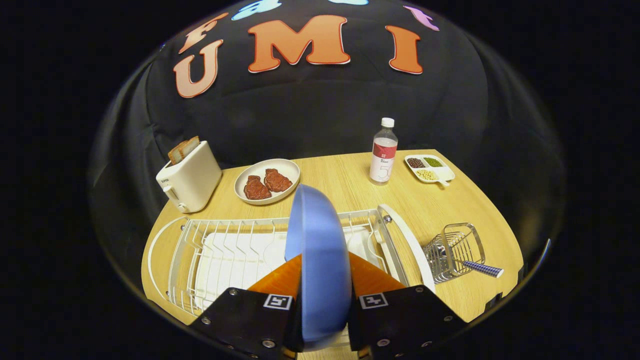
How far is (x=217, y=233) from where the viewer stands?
11.84 inches

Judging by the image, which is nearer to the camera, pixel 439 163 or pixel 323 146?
pixel 439 163

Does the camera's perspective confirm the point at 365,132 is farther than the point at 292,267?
Yes

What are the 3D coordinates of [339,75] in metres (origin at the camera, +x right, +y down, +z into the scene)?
(0.048, -0.430, 0.430)

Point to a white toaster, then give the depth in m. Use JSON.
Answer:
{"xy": [188, 179], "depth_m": 0.305}

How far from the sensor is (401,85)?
44.6 centimetres

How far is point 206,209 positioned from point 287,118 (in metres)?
0.437

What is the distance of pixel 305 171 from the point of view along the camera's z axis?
0.477 m

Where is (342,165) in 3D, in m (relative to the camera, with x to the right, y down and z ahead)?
(0.054, -0.074, 0.492)

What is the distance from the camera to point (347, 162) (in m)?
0.504

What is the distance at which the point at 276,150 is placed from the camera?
2.002ft

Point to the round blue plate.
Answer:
(317, 250)

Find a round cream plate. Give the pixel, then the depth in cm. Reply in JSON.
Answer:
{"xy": [268, 180], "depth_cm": 42.7}

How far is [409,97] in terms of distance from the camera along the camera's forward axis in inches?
18.93

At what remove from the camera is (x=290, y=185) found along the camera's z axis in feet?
1.336

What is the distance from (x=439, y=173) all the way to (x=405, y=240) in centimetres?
28.1

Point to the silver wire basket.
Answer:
(452, 251)

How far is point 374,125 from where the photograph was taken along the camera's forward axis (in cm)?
56.3

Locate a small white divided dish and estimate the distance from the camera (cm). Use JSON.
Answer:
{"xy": [430, 168], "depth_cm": 42.2}

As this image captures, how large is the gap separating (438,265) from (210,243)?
1.422 feet

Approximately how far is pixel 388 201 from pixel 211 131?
0.702m

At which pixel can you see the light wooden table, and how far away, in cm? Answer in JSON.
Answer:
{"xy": [450, 209], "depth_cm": 31.0}
